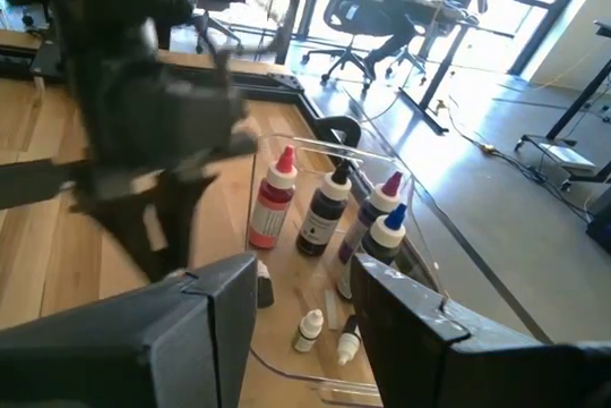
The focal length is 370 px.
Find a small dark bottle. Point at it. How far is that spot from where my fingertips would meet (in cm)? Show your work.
Where the fingertips would meet: pixel (310, 267), depth ≈ 10.9 cm
Small dark bottle: pixel (328, 203), depth ≈ 36.4 cm
Forward = object depth − fingertip depth = 36.4 − 10.9 = 25.5 cm
Right of the fingertips ≈ 4.3 cm
Down from the fingertips ≈ -2.0 cm
Distance = √(forward² + right² + down²) = √(25.5² + 4.3² + (-2.0)²) = 25.9 cm
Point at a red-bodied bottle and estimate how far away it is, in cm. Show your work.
Pixel: (275, 194)
Opposite edges: (259, 248), (290, 145)
Apparent size = √((290 − 259)² + (248 − 145)²) = 108 px
Real size ≈ 11.5 cm
Depth = focal length × real size ÷ apparent size = 370 × 11.5 ÷ 108 = 39.4 cm
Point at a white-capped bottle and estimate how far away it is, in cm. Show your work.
Pixel: (310, 323)
Opposite edges: (301, 352), (316, 309)
Apparent size = √((316 − 301)² + (352 − 309)²) = 46 px
Real size ≈ 4.0 cm
Depth = focal length × real size ÷ apparent size = 370 × 4.0 ÷ 46 = 32.2 cm
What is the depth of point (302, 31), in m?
3.406
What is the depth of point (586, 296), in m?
1.800
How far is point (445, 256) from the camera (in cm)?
177.3
